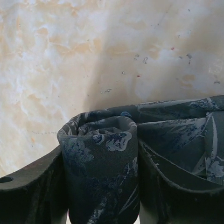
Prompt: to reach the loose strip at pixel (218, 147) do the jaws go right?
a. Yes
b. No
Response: a

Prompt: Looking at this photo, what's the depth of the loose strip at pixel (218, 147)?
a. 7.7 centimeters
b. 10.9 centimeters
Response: b

